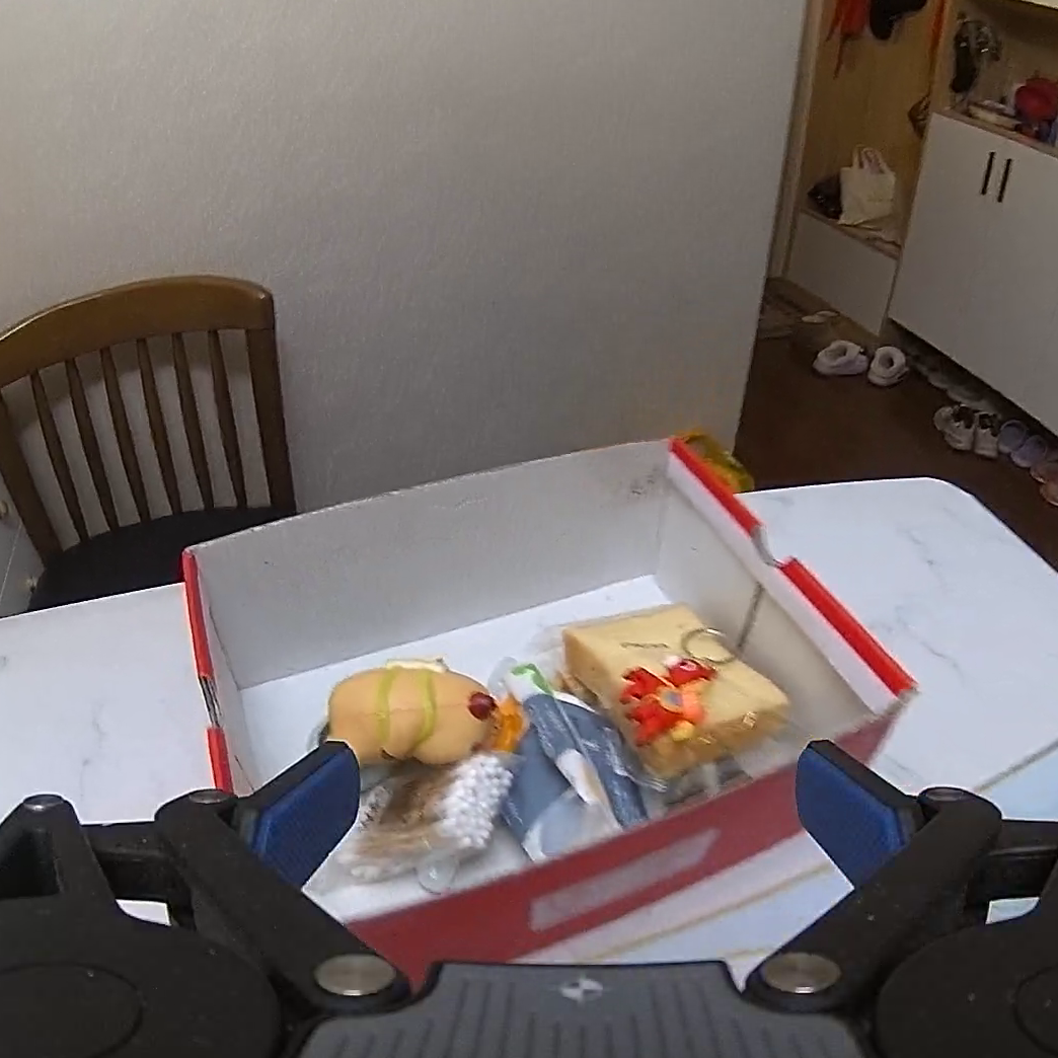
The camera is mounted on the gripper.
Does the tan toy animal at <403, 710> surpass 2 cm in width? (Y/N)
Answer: Y
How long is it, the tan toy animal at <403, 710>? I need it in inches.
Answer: I'd say 2.9 in.
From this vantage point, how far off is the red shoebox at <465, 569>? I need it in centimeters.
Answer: Somewhere near 43.5 cm.
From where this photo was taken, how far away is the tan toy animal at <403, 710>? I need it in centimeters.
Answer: Estimated at 32.6 cm.
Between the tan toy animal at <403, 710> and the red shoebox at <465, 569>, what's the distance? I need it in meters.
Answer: About 0.126 m apart.
